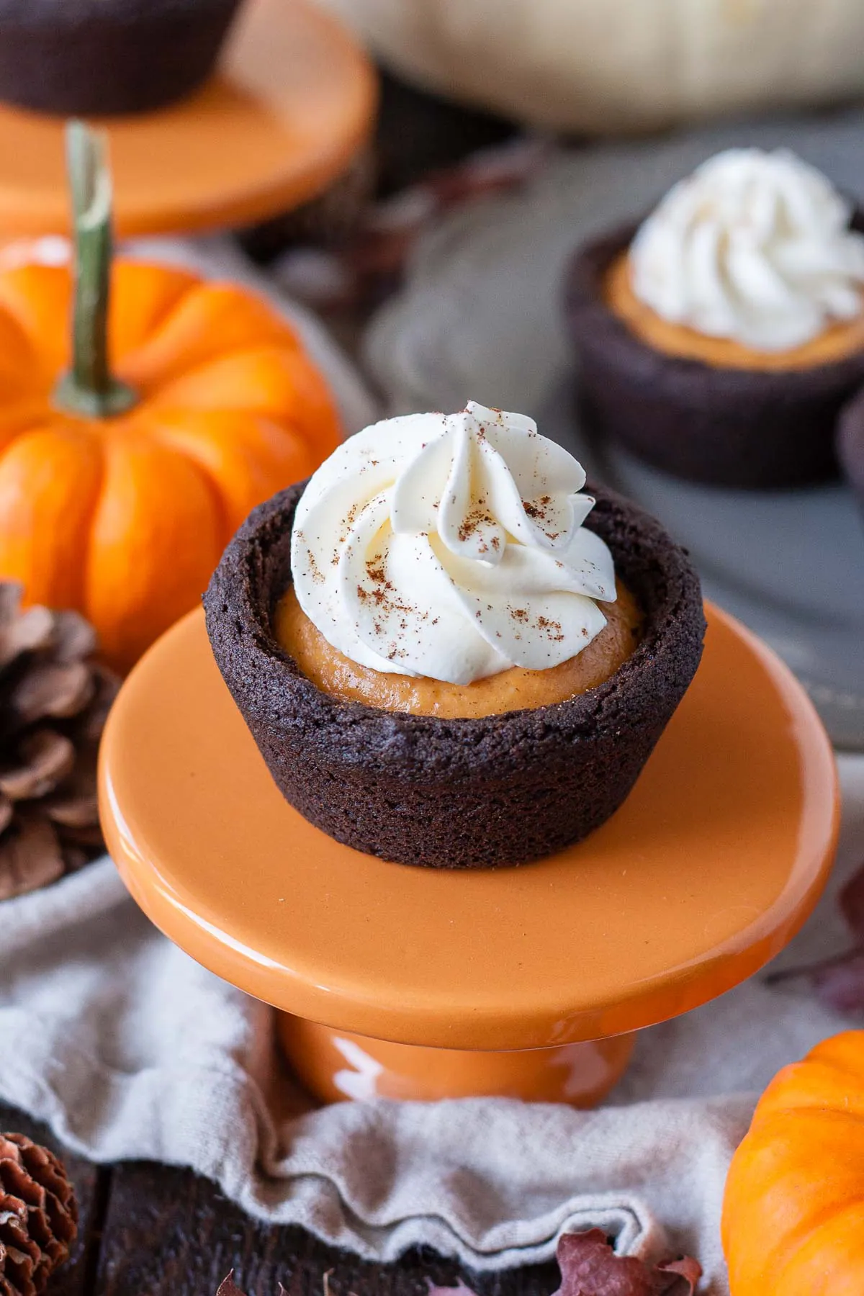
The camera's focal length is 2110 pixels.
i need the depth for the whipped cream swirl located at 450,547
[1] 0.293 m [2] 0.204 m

[1]

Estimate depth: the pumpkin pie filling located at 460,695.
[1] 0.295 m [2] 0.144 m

[1]

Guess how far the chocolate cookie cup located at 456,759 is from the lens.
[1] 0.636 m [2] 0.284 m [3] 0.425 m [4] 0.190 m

[2]

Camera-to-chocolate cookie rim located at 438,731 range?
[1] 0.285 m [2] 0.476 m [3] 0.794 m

[1]

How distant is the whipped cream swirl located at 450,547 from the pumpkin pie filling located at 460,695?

0.021 m.

